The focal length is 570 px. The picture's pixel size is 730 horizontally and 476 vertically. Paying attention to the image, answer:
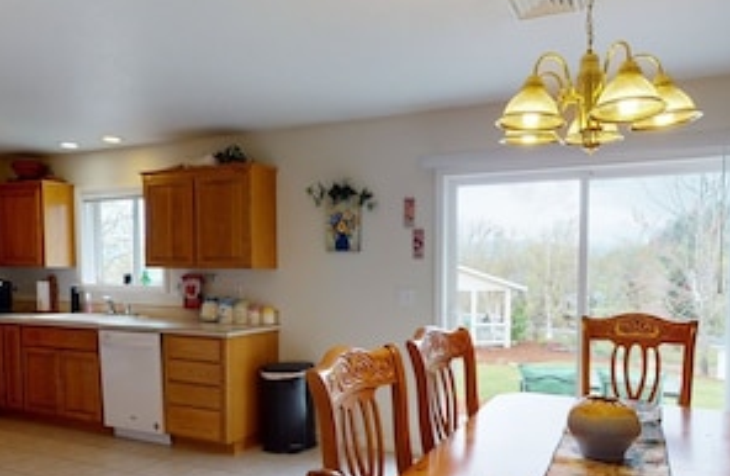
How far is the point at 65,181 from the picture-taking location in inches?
216

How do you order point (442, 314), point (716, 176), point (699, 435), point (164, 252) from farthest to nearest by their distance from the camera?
point (164, 252) → point (442, 314) → point (716, 176) → point (699, 435)

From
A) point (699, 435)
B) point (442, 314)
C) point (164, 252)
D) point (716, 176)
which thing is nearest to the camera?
point (699, 435)

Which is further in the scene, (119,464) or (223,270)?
(223,270)

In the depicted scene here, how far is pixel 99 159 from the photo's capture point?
209 inches

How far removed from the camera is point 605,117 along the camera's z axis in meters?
1.39

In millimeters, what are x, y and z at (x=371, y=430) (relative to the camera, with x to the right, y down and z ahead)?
(24, 567, 1692)

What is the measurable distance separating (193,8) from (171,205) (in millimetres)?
2488

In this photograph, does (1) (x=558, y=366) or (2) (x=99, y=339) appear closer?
(1) (x=558, y=366)

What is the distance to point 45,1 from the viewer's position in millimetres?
2170

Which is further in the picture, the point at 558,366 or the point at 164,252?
the point at 164,252

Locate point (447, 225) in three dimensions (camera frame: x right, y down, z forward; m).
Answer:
(0.57, -0.08, 3.81)

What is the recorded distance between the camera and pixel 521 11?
7.12ft

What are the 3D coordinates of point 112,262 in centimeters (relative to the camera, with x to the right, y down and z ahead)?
(-232, 23, 542)

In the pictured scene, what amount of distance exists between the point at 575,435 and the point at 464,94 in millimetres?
2286

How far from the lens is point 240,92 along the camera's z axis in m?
3.38

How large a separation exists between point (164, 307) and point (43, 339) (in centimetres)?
93

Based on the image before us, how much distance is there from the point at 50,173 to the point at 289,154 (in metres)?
2.67

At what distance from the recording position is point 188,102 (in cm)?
361

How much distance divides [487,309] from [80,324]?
3.12m

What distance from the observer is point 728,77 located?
2.99m

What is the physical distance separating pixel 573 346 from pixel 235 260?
7.88 feet

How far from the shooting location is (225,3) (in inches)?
86.2
